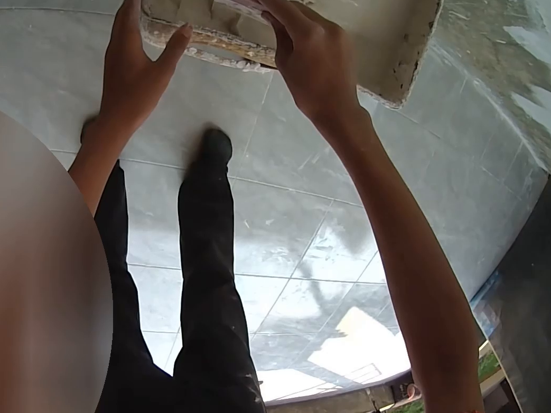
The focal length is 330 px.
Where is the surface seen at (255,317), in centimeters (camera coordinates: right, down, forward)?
(-8.5, 52.7, 148.0)

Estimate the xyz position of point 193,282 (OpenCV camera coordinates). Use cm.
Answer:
(-17.3, 16.2, 66.3)

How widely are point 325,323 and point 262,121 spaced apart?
124.9 centimetres

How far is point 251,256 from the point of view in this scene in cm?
123.0

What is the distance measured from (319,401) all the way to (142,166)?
8.098 feet

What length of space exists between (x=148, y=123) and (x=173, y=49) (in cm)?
60.7

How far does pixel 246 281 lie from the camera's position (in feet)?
4.433

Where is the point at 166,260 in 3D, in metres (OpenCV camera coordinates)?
(-0.388, 0.192, 1.103)

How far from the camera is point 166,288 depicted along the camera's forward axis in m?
1.194

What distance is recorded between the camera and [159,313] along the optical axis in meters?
1.242

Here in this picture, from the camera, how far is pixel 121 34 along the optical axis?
0.848 ft

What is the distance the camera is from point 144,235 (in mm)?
1007

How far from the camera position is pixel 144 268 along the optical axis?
111.1 centimetres

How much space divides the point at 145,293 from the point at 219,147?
688 millimetres

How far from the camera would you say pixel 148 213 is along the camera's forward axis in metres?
0.965

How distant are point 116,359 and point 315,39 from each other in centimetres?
57.3

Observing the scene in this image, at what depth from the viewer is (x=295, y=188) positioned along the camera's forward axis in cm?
112.2
